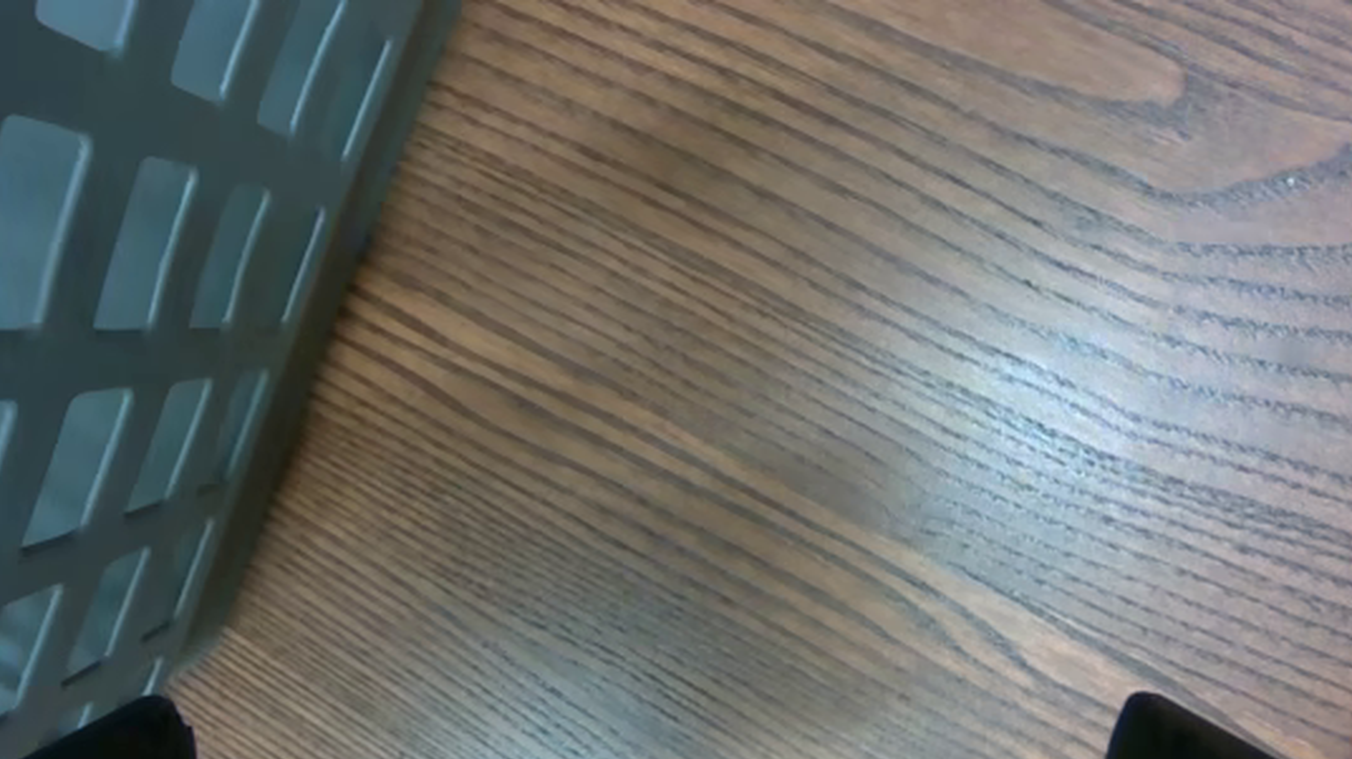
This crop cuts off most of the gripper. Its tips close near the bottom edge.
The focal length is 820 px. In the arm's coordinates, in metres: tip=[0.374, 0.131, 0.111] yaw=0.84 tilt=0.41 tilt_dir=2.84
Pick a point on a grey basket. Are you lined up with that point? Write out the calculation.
Grey basket: pixel (104, 162)
Going straight down, the gripper lands at: (705, 548)
Offset right in the image ~ -0.084 m
Offset up in the image ~ 0.075 m
Image right, in the arm's axes = (cos(yaw), sin(yaw)) = (cos(0.84), sin(0.84)) = (0.667, 0.745)
Image up, in the arm's axes = (-sin(yaw), cos(yaw)) = (-0.745, 0.667)
Move = offset right * image right + offset up * image up = -0.084 * (0.667, 0.745) + 0.075 * (-0.745, 0.667) = (-0.112, -0.013) m
Target = tip + move = (0.374, 0.131) + (-0.112, -0.013) = (0.262, 0.118) m
Length of the move = sqrt((-0.112)**2 + (-0.013)**2) = 0.113 m
Lined up (within 0.02 m)? 0.113 >= 0.02, so no
